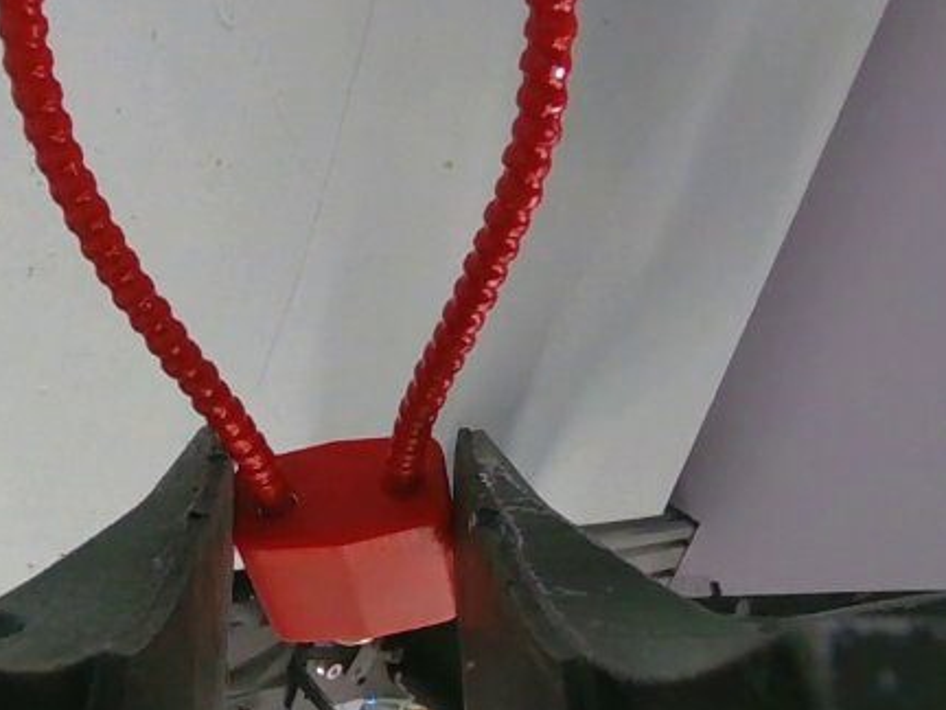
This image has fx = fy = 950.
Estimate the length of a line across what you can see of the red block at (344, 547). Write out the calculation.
Actual size ≈ 3.1 cm
Opposite edges: (336, 444), (353, 640)
Size in the image = √((353 - 336)² + (640 - 444)²) = 197 px
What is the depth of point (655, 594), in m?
0.083
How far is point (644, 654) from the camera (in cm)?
6.4
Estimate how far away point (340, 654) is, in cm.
52.2
